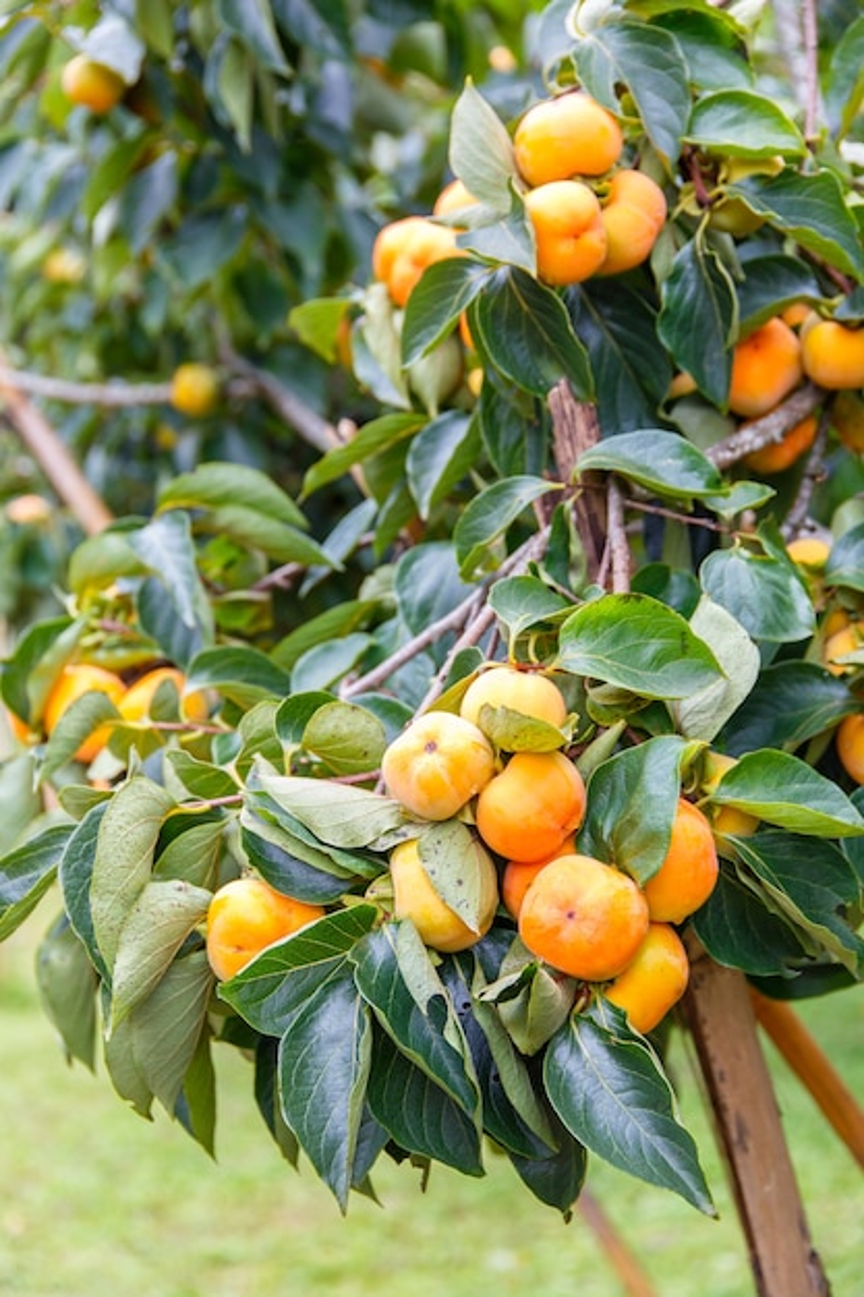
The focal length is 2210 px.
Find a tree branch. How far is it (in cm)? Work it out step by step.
Pixel: (765, 427)
Edges: (713, 463), (821, 390)
Size in the image = √((821 - 713)² + (463 - 390)²) = 130 px
Real size ≈ 8.3 cm
Depth = focal length × real size / size in the image = 2210 × 8.3 / 130 = 141.1 cm
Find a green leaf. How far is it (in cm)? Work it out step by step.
Pixel: (328, 1080)
Edges: (332, 978), (342, 1211)
Size in the image = √((342 - 332)² + (1211 - 978)²) = 233 px
Real size ≈ 11.8 cm
Depth = focal length × real size / size in the image = 2210 × 11.8 / 233 = 111.9 cm
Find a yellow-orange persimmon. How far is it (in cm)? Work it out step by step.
Pixel: (684, 867)
Edges: (668, 923), (697, 806)
Size in the image = √((697 - 668)² + (923 - 806)²) = 121 px
Real size ≈ 6.2 cm
Depth = focal length × real size / size in the image = 2210 × 6.2 / 121 = 113.2 cm
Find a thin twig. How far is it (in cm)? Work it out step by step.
Pixel: (618, 539)
Edges: (614, 477), (622, 593)
Size in the image = √((622 - 614)² + (593 - 477)²) = 116 px
Real size ≈ 6.8 cm
Depth = focal length × real size / size in the image = 2210 × 6.8 / 116 = 129.6 cm
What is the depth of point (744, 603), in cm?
126.2
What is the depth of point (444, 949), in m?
1.14
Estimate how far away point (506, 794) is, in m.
1.11
